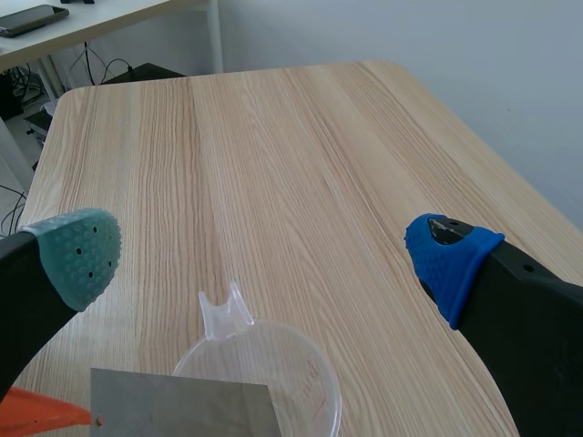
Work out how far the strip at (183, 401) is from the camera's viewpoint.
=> 194 mm
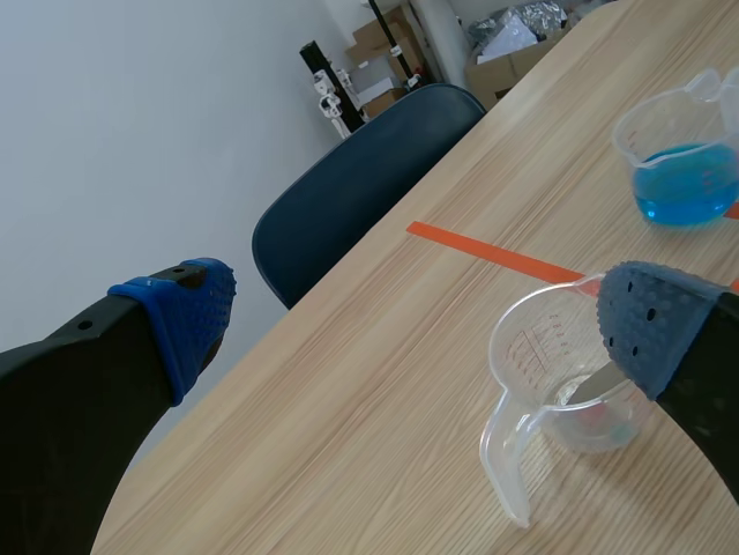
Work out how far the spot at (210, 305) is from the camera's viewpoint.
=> 111 mm
